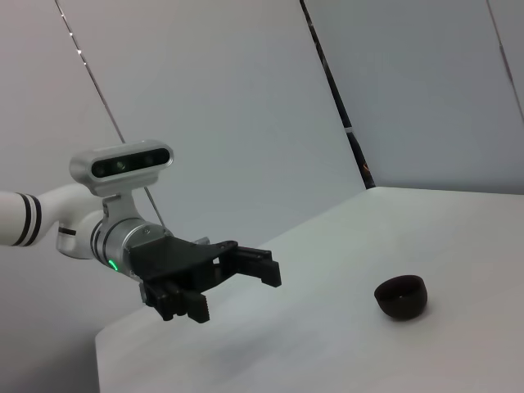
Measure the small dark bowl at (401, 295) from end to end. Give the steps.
True size ~ 5.0 cm
Opposite edges: (380, 309), (425, 287)
Size in the image = sqrt((425 - 380)**2 + (309 - 287)**2) = 50 px
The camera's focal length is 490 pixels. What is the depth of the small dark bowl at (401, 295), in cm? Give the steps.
Depth = focal length * true size / size in the image = 490 * 5.0 / 50 = 49.0 cm
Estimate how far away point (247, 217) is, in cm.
92.0
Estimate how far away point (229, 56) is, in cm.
88.0
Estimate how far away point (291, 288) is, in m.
0.684
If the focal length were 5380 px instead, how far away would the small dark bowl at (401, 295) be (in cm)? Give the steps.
Depth = focal length * true size / size in the image = 5380 * 5.0 / 50 = 538.0 cm
